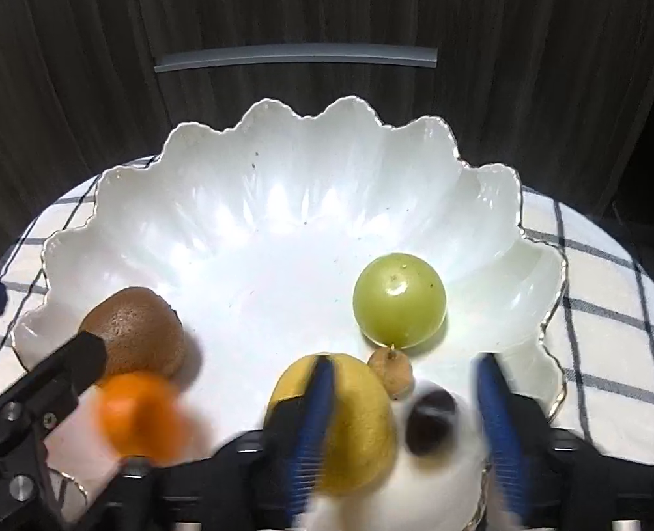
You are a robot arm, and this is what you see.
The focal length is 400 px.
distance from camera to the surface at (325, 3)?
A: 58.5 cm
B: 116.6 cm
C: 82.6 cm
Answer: A
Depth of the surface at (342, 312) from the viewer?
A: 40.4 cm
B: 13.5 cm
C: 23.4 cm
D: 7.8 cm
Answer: C
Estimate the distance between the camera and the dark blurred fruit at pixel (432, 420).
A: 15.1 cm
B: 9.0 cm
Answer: A
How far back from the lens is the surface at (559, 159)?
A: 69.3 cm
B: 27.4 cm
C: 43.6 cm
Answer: A
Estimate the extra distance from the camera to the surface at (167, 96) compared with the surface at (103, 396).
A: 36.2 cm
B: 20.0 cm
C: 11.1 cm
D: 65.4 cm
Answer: D
